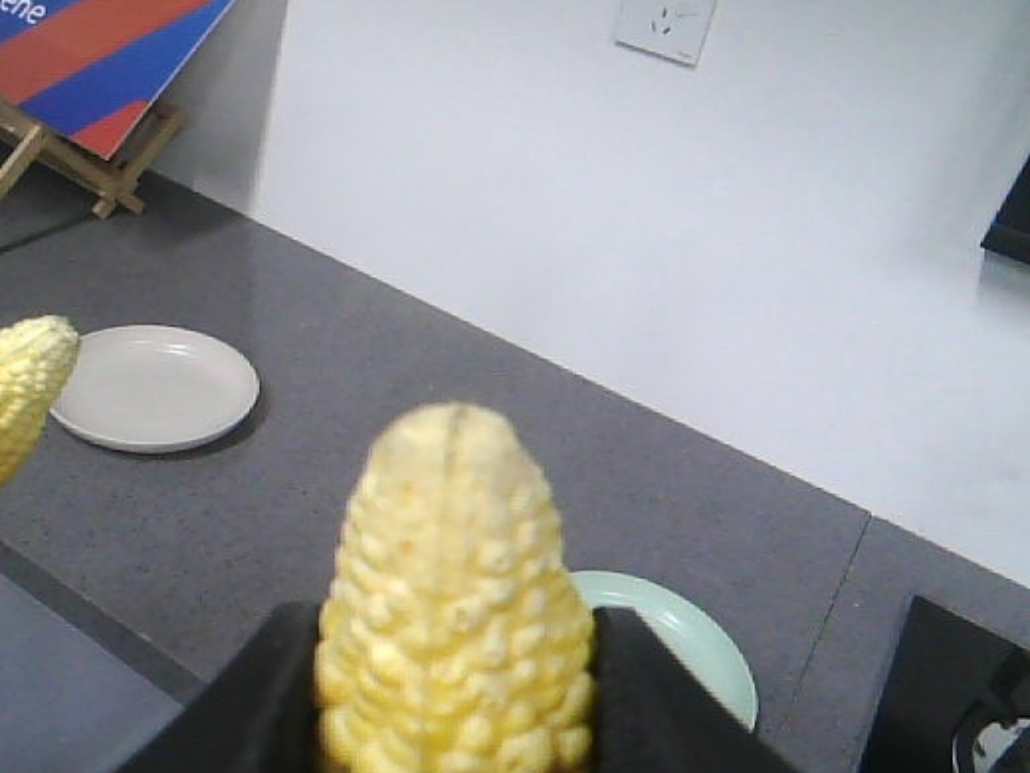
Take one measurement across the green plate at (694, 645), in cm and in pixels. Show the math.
True size ~ 15.7 cm
Edges: (597, 571), (756, 693)
Apparent size = sqrt((756 - 597)**2 + (693 - 571)**2) = 200 px
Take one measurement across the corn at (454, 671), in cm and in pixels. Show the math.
True size ~ 3.0 cm
Edges: (315, 671), (587, 671)
Apparent size = 587 - 315 = 272 px
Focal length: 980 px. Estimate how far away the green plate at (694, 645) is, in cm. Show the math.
Distance = focal length * true size / apparent size = 980 * 15.7 / 200 = 76.9 cm
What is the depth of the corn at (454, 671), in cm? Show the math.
Distance = focal length * true size / apparent size = 980 * 3.0 / 272 = 10.8 cm
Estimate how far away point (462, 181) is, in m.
1.112
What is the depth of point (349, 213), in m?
1.218
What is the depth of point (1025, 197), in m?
0.770
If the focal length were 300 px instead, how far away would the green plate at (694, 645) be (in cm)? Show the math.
Distance = focal length * true size / apparent size = 300 * 15.7 / 200 = 23.6 cm
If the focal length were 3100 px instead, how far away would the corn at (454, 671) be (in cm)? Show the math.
Distance = focal length * true size / apparent size = 3100 * 3.0 / 272 = 34.2 cm
